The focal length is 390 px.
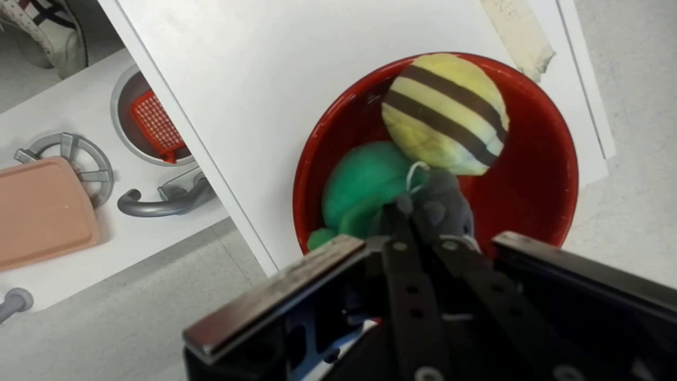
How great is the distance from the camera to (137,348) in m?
1.231

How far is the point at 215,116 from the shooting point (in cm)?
24.9

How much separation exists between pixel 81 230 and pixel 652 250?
1538 millimetres

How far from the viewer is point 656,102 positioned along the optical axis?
3.615ft

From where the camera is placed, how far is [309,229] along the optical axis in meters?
0.223

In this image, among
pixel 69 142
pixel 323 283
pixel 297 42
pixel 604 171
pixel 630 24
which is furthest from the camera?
pixel 630 24

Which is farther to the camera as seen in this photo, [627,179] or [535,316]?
[627,179]

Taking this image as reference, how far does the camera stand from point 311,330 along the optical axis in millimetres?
105

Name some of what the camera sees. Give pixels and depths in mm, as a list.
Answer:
- green toy [365,179]: 206 mm
- yellow-and-brown striped toy [444,114]: 164 mm
- dark gray doll [451,203]: 181 mm
- glossy red bowl [537,196]: 233 mm

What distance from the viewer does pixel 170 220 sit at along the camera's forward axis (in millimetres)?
651

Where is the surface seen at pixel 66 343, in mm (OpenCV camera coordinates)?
(-847, 480, 1213)

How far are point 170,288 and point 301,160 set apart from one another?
3.727ft

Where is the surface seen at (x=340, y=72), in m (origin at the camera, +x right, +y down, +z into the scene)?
(0.002, -0.074, 0.245)

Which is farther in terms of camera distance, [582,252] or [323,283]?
[582,252]

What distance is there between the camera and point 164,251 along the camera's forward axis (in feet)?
3.793

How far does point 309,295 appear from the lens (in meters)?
0.102

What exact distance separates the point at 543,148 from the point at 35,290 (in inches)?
31.63

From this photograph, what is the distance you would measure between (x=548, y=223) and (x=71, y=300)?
1369 millimetres
